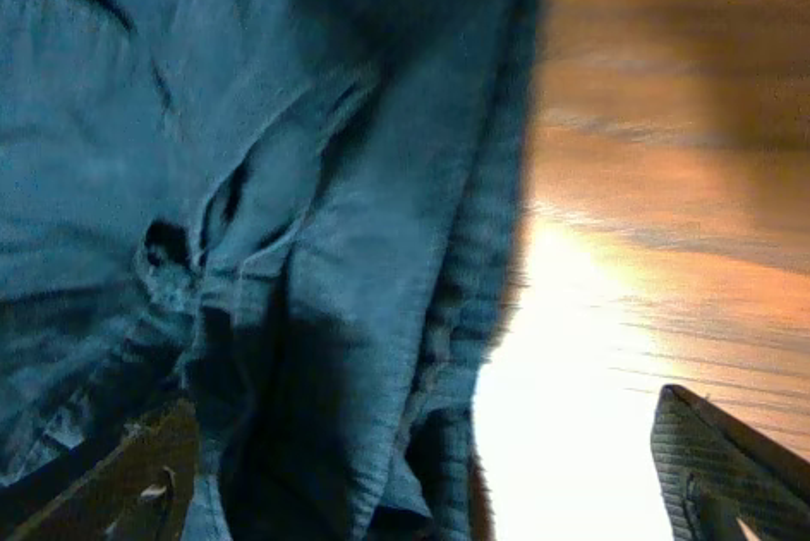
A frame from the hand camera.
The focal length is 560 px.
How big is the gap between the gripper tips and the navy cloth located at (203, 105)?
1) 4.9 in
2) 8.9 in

1

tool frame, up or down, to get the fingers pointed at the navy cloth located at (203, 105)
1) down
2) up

2

